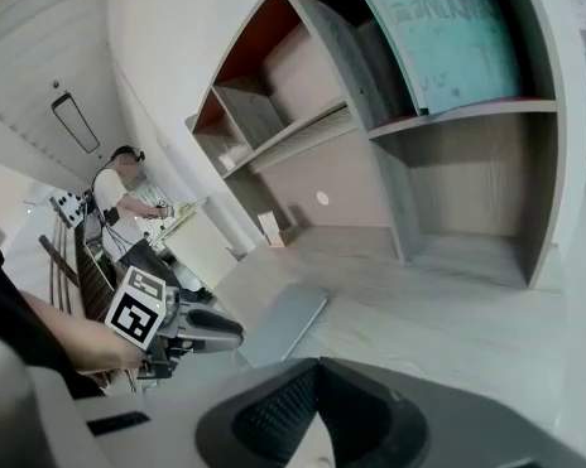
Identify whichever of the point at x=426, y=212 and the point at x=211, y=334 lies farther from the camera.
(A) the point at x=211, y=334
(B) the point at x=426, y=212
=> (B)
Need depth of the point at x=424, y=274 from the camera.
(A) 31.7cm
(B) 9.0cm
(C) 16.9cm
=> (A)
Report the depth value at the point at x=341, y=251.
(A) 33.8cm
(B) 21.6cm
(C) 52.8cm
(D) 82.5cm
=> (C)
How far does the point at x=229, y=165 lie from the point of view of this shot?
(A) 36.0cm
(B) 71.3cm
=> (B)
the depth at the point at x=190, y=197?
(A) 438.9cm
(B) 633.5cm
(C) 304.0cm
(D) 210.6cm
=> (D)
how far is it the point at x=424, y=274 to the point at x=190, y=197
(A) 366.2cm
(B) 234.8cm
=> (B)
